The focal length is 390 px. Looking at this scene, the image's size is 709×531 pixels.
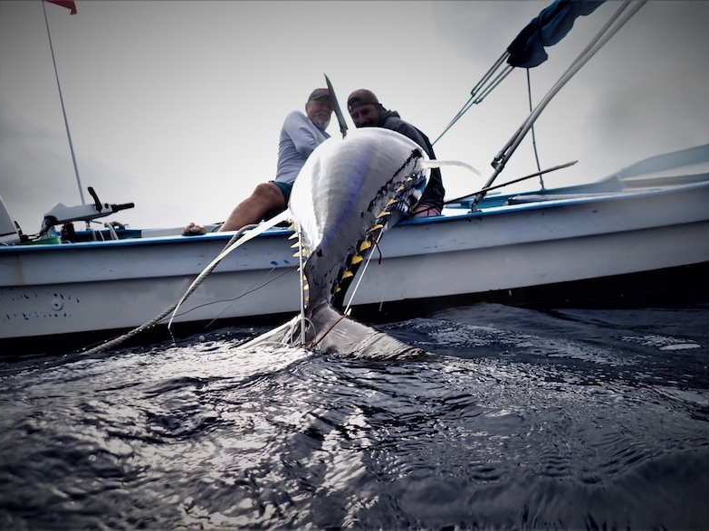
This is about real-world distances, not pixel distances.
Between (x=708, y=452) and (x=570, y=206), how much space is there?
296cm

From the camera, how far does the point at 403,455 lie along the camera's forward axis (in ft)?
3.50

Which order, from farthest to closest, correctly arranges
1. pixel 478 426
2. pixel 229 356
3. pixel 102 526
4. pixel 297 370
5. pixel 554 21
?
pixel 554 21, pixel 229 356, pixel 297 370, pixel 478 426, pixel 102 526

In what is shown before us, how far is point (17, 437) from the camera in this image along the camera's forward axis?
1.06m

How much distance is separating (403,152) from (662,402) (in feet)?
7.71

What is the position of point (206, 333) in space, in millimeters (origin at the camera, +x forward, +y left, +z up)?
(3139, 1174, -540)

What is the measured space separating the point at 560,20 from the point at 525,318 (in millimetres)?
3411

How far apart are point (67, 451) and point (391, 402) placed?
3.07 feet

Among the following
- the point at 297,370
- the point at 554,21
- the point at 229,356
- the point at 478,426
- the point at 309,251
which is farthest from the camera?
the point at 554,21

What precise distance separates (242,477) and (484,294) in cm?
307

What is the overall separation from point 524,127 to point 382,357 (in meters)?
3.42

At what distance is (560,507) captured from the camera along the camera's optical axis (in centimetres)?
84

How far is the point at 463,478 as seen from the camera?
961mm

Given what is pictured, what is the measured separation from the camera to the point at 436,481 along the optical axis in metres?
0.95

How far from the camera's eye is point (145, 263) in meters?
3.24

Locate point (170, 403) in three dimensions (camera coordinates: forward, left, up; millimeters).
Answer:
(1345, 627, -472)

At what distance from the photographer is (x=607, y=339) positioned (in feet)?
7.56

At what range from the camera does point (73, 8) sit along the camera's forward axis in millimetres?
6891

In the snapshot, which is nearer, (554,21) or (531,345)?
(531,345)

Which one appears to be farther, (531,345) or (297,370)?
(531,345)

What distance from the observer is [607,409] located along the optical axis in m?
1.25

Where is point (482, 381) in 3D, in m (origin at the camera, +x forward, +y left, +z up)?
(1.55, -0.50, -0.46)

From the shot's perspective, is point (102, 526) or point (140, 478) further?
point (140, 478)
